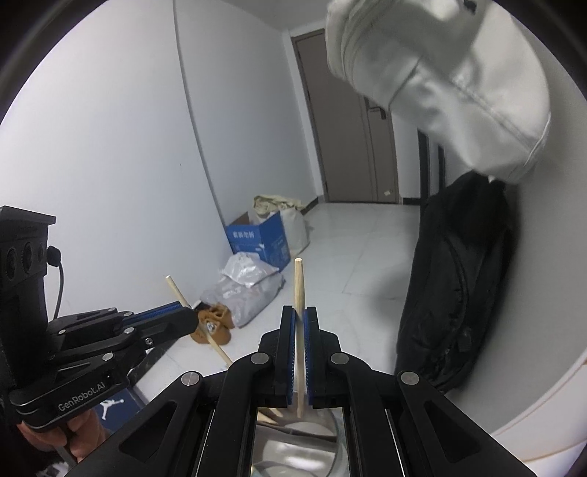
From this vantage point, how far off is the spot at (310, 445)? Tell me briefly.
=> 7.4 inches.
From this vantage point, how far off is the spot at (348, 334)? Tell me briefly.
=> 37.5 inches.
From this vantage point, how far off is the spot at (426, 286)? Tell me briefly.
=> 11.3 inches.
From this vantage point, how far off is the spot at (489, 211)? Tell me briefly.
=> 8.2 inches.
From this vantage point, how far off is the spot at (128, 385)? Tell me briefly.
=> 29.8 inches.
From this vantage point, how far off is the spot at (360, 73)? Tell me briefly.
=> 5.8 inches.
